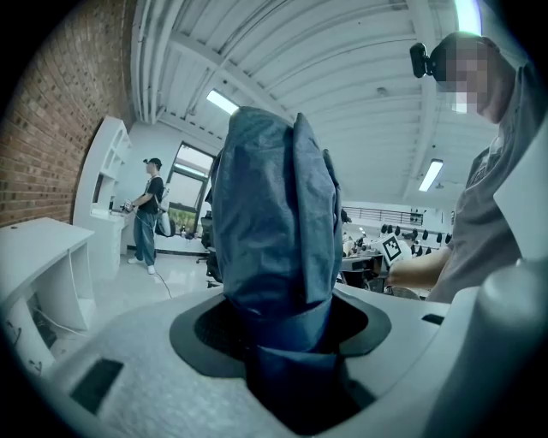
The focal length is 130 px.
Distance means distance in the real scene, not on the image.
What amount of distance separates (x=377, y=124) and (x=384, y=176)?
171.2 cm

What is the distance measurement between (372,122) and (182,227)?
14.139 feet

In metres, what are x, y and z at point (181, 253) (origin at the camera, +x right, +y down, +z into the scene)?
(-2.192, 0.805, 2.550)

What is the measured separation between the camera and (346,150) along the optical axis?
2.294 metres

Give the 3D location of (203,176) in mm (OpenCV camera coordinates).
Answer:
(-1915, -1097, 3022)

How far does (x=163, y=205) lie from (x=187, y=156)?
1.663 m

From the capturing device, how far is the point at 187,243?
264.6 cm

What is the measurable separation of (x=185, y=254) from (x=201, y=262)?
497 millimetres

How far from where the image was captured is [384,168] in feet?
7.618

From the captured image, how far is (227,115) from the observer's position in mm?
1990

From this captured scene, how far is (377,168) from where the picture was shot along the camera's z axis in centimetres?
245.6

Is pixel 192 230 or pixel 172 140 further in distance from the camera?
pixel 192 230

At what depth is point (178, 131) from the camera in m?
2.195

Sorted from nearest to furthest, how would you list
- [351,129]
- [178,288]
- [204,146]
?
[178,288], [351,129], [204,146]

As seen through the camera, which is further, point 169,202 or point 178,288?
point 169,202

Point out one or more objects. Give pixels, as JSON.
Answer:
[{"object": "umbrella", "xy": [274, 240]}]

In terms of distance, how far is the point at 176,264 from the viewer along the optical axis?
2025mm

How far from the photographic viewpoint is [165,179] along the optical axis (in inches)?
86.63
